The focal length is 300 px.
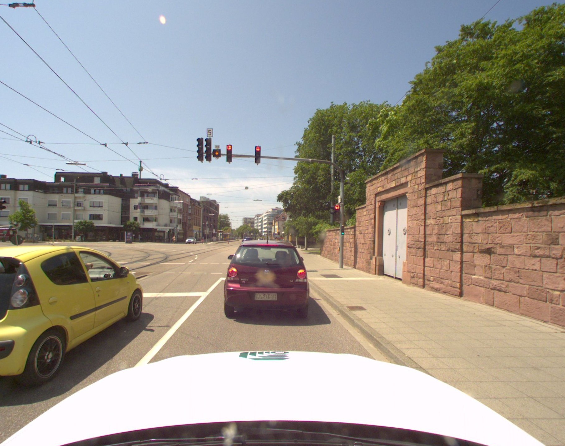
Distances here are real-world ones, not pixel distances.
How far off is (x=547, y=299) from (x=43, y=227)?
258 ft

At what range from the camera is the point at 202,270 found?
13150mm

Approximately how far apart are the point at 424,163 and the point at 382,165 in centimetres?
781

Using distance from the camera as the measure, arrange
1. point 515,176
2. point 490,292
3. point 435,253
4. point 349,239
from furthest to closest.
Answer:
point 349,239, point 515,176, point 435,253, point 490,292

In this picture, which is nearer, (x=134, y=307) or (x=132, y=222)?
(x=134, y=307)

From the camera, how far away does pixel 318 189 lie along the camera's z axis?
25254mm

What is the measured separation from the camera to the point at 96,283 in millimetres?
4102

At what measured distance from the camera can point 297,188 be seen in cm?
2617

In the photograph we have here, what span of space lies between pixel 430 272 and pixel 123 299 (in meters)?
7.51

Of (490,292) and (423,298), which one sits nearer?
(490,292)

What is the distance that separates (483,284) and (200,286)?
23.2 ft

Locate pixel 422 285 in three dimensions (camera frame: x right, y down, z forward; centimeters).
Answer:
(383, 172, 871)

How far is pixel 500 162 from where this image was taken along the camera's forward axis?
13.3 metres

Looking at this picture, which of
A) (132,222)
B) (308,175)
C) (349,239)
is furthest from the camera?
(132,222)

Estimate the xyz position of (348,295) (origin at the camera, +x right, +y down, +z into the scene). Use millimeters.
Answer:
(1557, 1758, 7446)

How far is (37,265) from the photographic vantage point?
10.3 feet

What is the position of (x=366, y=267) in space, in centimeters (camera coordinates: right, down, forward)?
(353, 192, 1335)

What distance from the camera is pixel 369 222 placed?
43.0ft

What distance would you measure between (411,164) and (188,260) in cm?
1456

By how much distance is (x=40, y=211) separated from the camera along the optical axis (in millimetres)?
61139

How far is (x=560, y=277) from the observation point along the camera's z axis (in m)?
5.01

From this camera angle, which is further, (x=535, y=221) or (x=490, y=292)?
(x=490, y=292)

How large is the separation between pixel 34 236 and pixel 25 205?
275 inches
